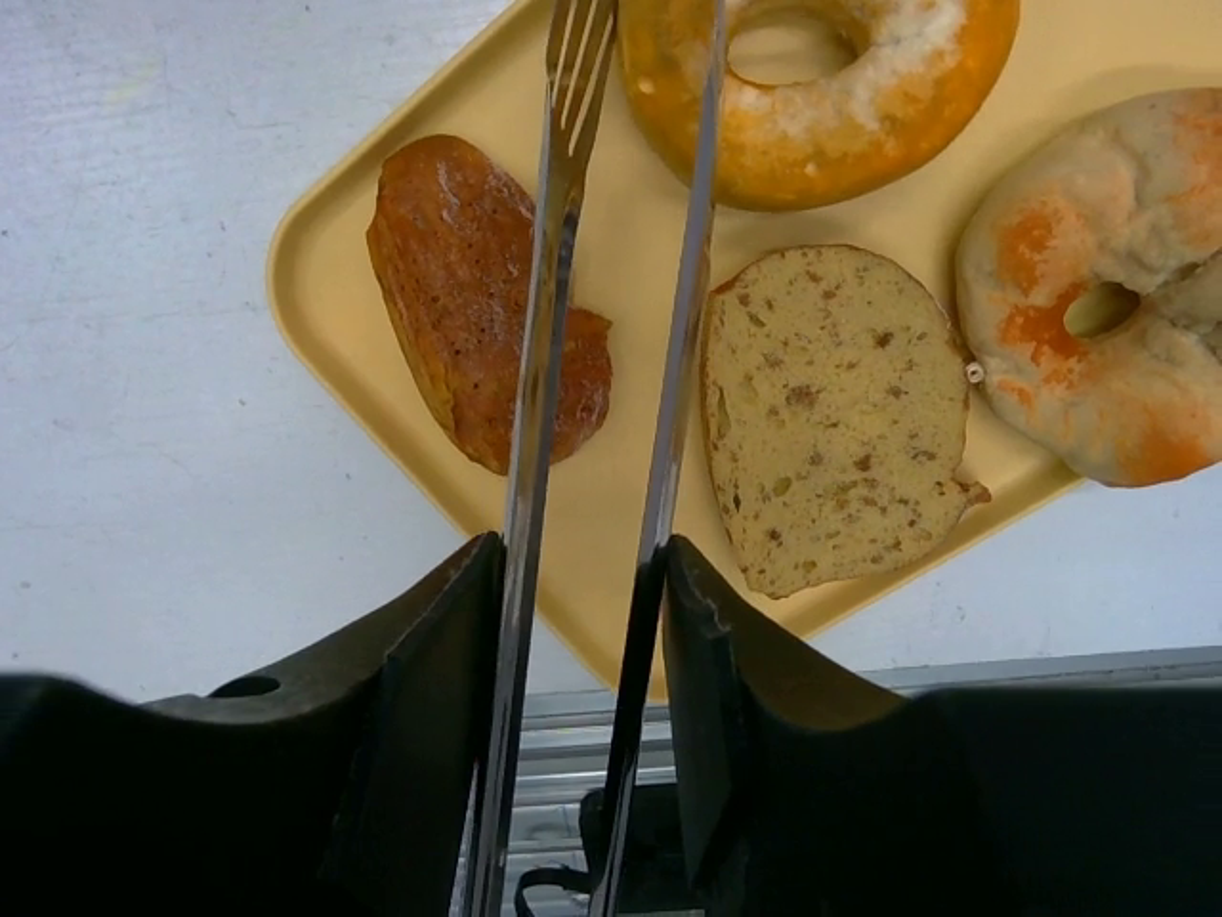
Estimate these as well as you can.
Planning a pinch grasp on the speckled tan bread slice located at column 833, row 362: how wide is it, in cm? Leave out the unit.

7.9

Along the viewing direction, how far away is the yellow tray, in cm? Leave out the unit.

20.8

